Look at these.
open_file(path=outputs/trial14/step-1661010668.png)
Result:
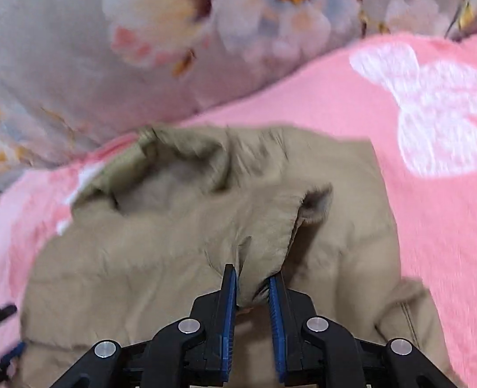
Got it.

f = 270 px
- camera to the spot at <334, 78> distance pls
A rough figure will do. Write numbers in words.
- three hundred sixty-seven millimetres
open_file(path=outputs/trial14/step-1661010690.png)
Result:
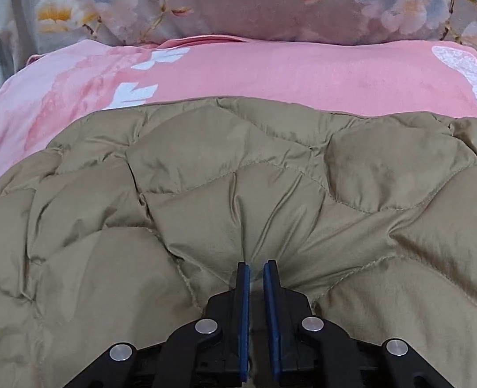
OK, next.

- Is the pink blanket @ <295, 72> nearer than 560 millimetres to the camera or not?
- yes
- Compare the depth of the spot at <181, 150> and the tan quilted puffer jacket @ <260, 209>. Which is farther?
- the spot at <181, 150>
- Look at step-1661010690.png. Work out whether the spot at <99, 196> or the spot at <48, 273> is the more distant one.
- the spot at <99, 196>
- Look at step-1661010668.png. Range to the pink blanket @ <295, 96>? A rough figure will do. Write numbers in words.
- three hundred seventy-one millimetres
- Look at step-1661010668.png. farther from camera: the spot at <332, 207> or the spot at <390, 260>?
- the spot at <332, 207>
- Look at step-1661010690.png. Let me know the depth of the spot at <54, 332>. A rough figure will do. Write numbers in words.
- ninety-three millimetres
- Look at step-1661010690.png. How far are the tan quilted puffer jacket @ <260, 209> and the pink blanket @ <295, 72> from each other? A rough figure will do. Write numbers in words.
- two hundred ninety-two millimetres
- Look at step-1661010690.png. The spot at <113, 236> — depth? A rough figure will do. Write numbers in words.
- one hundred twenty-four millimetres
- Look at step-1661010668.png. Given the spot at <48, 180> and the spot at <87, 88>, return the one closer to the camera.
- the spot at <87, 88>
